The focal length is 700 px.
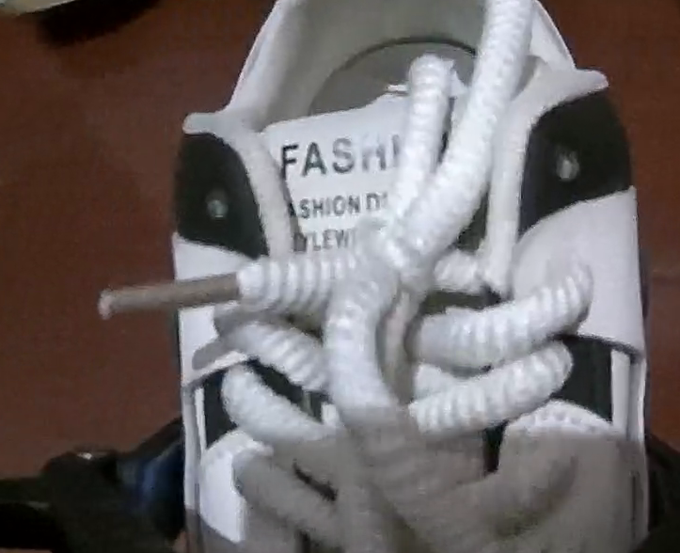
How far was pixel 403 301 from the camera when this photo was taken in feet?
0.29

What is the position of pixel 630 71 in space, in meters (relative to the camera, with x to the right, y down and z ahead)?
(0.099, -0.070, 0.219)

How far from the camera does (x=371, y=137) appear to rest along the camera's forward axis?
100mm

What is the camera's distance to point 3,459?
8.35 inches

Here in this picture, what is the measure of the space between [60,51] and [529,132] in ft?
0.81

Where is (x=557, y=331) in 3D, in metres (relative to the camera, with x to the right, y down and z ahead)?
(0.027, 0.007, 0.085)

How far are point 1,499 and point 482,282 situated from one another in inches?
2.82

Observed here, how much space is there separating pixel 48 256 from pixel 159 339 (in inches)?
2.24

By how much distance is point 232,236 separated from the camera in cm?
9.9

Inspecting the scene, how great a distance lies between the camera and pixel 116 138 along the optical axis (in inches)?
9.80

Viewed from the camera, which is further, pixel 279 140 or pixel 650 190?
pixel 650 190

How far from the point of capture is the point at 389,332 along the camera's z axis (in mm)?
89

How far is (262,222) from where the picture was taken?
0.10 m

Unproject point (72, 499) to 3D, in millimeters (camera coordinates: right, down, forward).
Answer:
(-35, 29, 83)

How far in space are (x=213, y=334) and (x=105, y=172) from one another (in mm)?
168

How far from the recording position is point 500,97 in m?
0.10

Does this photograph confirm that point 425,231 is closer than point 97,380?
Yes

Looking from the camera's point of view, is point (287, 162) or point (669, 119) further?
point (669, 119)

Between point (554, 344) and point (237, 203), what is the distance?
0.05 m

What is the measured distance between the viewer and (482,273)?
89 millimetres

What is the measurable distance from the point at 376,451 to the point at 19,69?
0.878 feet
